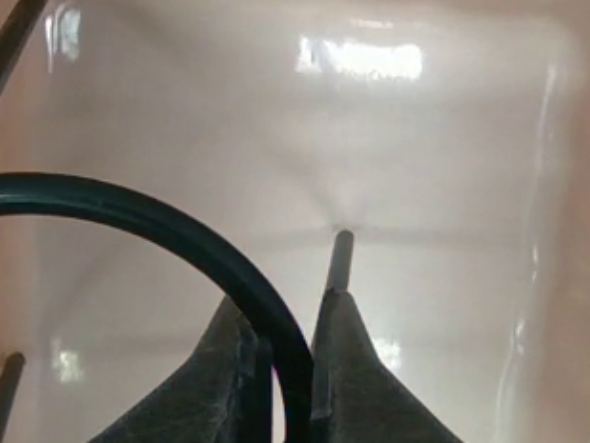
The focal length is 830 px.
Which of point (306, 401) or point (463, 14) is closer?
point (306, 401)

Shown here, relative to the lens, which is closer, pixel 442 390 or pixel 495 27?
pixel 495 27

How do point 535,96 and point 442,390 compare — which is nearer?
point 535,96

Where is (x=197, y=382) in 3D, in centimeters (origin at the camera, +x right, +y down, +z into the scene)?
(-1.1, 1.9, 9.7)

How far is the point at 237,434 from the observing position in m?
0.086

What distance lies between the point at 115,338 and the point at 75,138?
6.3 centimetres

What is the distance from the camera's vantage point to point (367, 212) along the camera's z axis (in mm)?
255

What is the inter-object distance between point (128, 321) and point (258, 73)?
8.6 centimetres

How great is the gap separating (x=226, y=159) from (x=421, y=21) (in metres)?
0.070

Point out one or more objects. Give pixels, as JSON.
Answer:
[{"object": "black ring", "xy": [16, 189]}]

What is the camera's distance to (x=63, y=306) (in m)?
0.258

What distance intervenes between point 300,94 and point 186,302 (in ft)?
0.240

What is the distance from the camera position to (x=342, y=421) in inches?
3.31

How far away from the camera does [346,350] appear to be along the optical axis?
106 millimetres

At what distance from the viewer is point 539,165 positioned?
253 mm

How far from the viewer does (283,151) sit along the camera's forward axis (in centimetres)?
24.9

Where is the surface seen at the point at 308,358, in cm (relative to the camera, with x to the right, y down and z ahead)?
(0.2, 1.8, 10.9)

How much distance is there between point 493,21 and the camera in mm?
237
